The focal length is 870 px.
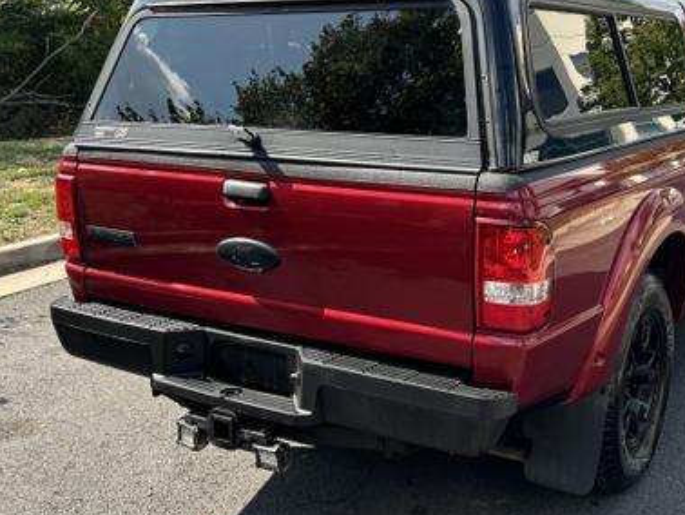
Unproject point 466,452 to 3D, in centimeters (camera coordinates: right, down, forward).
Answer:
(36, 57, 253)

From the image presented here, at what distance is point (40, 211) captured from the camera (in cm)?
801

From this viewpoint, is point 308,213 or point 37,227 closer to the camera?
point 308,213

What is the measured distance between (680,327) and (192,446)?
10.8ft

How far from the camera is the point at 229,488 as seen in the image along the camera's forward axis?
3536mm

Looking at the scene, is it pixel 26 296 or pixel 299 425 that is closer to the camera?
pixel 299 425

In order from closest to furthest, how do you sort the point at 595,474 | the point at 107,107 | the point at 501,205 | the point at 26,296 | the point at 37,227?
the point at 501,205, the point at 595,474, the point at 107,107, the point at 26,296, the point at 37,227

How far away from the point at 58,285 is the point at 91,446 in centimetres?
268

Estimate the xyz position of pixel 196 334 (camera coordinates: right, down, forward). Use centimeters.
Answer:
(-50, 27, 310)

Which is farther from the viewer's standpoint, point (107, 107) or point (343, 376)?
point (107, 107)

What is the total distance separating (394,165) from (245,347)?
2.78 feet

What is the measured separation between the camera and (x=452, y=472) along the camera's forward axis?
3.56 meters

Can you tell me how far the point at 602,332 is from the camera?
2.86m

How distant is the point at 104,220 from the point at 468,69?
153 cm

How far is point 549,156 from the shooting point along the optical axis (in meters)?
2.64

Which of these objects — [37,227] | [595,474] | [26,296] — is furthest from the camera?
[37,227]

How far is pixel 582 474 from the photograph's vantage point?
2.88 metres

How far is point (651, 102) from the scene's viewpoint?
359cm

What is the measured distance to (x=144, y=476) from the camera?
367 centimetres

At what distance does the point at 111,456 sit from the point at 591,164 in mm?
2377

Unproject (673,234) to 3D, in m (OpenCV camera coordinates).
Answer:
(1.35, -0.09, 3.45)

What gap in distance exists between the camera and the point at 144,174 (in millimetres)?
3150

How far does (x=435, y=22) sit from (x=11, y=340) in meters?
3.65
